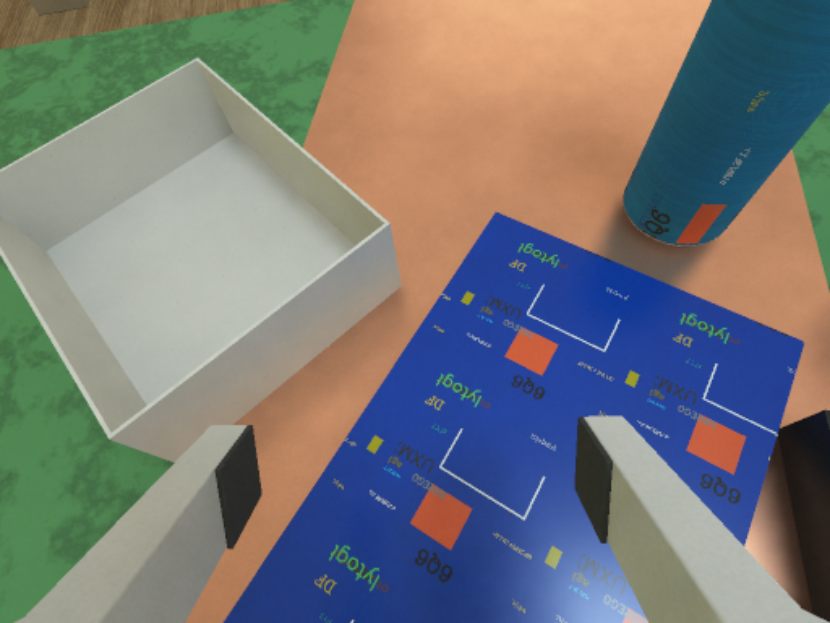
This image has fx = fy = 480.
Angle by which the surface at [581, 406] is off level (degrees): 0
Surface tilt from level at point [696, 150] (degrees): 90
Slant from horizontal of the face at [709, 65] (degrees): 90
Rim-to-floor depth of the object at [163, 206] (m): 0.050
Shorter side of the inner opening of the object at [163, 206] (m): 0.127
